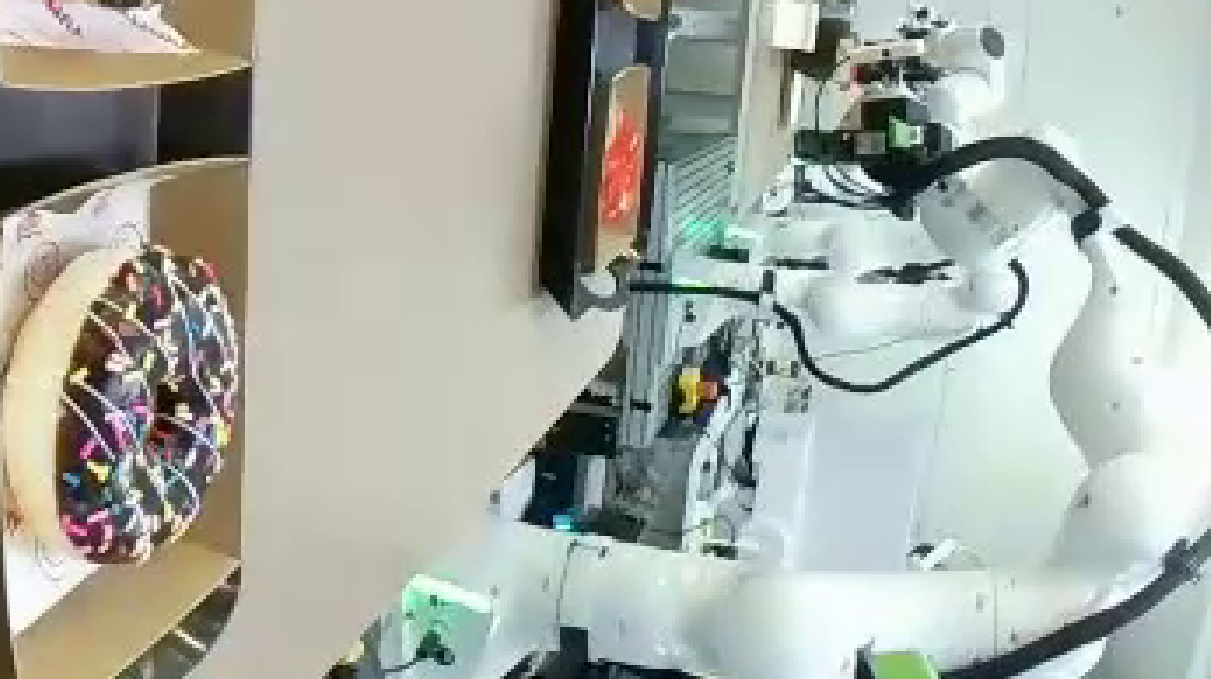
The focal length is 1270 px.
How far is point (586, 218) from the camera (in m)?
0.89
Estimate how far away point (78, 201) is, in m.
0.33
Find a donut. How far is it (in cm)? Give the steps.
Pixel: (120, 383)
Opposite edges: (100, 562), (135, 249)
Apparent span = sqrt((135 - 100)^2 + (562 - 249)^2) = 315 px
True span ≈ 8.8 cm
Distance from the camera = focal length * true span / apparent span = 1270 * 8.8 / 315 = 35.5 cm
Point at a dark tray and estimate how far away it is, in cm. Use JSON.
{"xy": [596, 36], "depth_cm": 85.0}
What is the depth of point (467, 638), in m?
1.14
